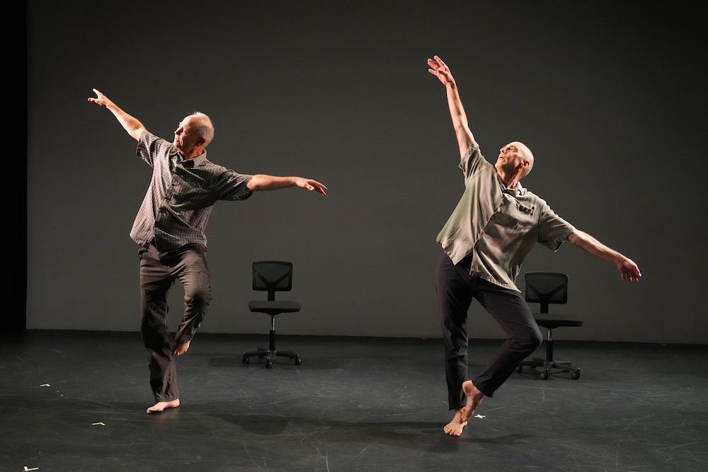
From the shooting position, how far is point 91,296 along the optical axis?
6762mm

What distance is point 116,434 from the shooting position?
3322 millimetres

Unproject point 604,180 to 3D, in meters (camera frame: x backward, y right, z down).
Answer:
(-6.84, 2.62, -0.58)

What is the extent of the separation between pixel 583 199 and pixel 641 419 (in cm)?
334

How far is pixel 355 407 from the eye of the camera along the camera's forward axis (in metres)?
4.03

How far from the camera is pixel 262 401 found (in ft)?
13.5

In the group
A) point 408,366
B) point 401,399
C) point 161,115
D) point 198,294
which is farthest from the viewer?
point 161,115

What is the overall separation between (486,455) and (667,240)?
4658mm

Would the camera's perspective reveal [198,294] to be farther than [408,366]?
No

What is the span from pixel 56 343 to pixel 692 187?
6.49 meters

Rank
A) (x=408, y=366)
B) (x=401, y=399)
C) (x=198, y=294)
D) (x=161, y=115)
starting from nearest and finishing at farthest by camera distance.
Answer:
(x=198, y=294) < (x=401, y=399) < (x=408, y=366) < (x=161, y=115)

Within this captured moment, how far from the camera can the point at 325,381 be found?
473 centimetres

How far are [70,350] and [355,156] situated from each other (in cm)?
328

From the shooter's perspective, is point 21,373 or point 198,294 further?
point 21,373

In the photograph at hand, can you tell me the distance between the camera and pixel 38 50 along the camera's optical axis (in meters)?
6.66

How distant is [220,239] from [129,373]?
223 cm

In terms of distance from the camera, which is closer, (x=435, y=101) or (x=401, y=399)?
(x=401, y=399)

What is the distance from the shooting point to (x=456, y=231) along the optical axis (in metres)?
3.47

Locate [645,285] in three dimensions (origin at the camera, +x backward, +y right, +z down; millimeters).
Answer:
(-6859, 3062, 521)

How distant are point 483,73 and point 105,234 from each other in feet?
14.0

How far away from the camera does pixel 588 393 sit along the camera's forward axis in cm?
459

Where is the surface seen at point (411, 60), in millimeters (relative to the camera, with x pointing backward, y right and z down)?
(-6766, 598, -1820)

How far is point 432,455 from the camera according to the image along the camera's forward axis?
3.14 metres
